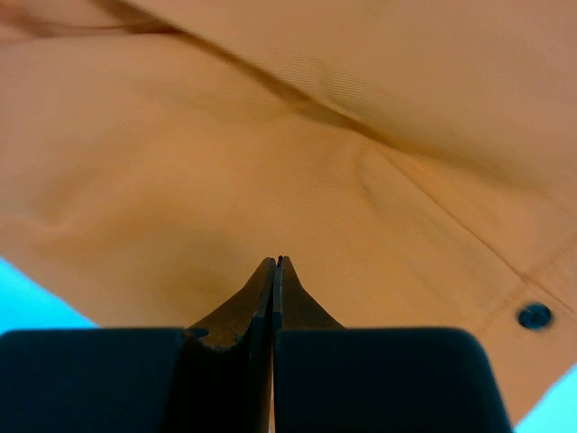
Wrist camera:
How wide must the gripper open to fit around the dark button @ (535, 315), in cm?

2.5cm.

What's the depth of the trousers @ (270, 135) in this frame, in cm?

24.0cm.

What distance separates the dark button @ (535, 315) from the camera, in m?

0.239m.

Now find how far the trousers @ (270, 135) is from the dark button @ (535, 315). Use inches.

8.5in.

